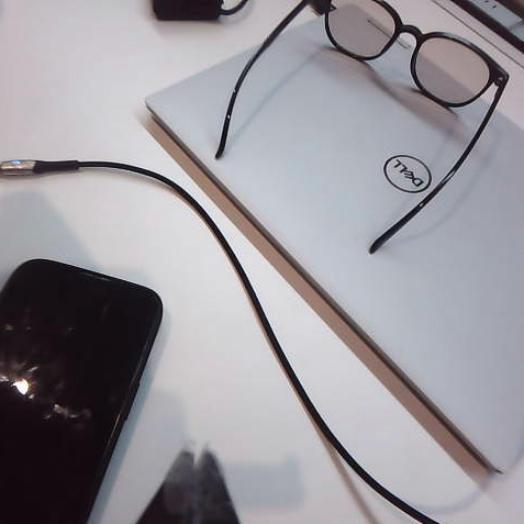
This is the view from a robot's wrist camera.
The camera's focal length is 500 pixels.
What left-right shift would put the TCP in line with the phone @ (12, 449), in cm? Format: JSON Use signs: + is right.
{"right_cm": -9.1}
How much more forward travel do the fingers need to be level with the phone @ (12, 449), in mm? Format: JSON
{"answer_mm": 79}
